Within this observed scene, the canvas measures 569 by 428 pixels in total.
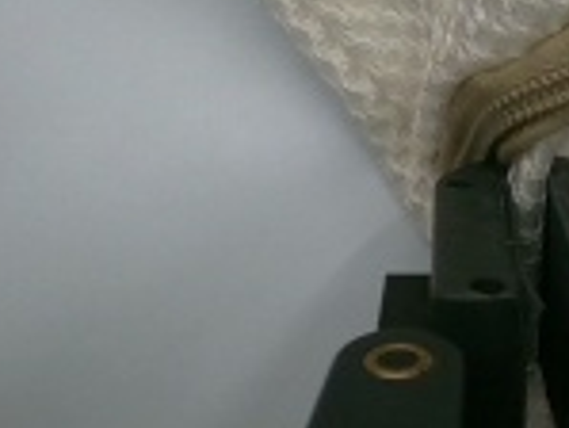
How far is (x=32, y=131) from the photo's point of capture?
0.146m

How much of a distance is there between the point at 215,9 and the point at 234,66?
0.012 metres

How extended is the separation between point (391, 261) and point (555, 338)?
4.3cm

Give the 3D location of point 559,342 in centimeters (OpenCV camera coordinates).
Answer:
(2.8, 1.3, 8.0)

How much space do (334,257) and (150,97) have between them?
4.2 centimetres

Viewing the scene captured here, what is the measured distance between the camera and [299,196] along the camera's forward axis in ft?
0.429

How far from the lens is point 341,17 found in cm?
11.3

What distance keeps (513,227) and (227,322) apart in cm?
5.3

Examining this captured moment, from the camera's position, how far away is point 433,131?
104 mm

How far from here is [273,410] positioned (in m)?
0.122

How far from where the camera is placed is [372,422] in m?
0.063

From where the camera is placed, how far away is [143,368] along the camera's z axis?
0.423 feet

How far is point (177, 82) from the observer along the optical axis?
5.59 inches

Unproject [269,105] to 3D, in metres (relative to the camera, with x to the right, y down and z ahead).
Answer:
(-0.002, -0.018, 0.137)

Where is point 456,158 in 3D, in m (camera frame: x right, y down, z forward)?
(0.021, -0.007, 0.100)

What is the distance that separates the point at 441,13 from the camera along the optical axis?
10.0cm

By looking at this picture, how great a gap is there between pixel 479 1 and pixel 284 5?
0.110ft

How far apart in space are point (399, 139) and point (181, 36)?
5.0 cm
